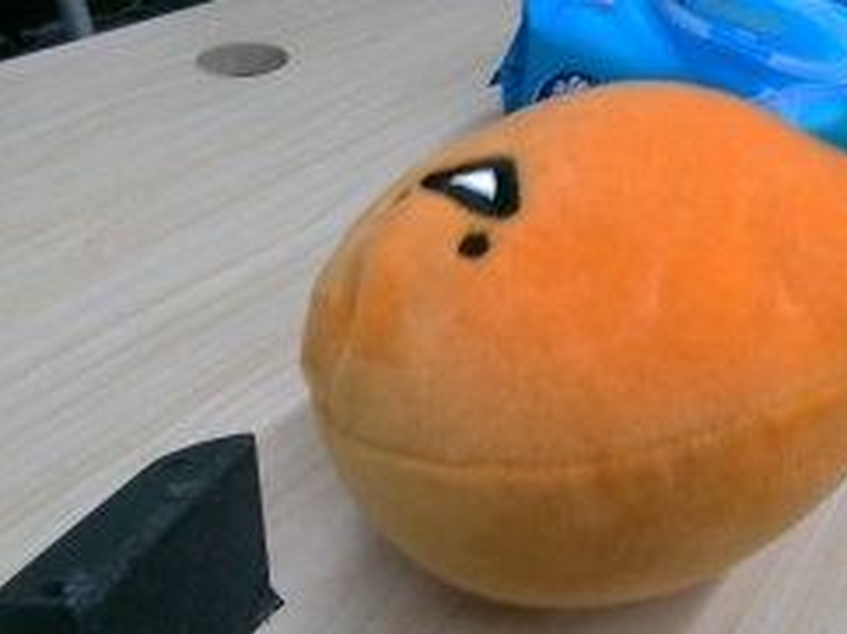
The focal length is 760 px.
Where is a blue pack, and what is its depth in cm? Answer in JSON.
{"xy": [799, 54], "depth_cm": 31.4}
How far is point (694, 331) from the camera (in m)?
0.13
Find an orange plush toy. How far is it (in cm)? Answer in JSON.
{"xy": [631, 295], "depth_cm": 12.7}
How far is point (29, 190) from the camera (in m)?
0.32
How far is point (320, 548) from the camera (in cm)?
20.4
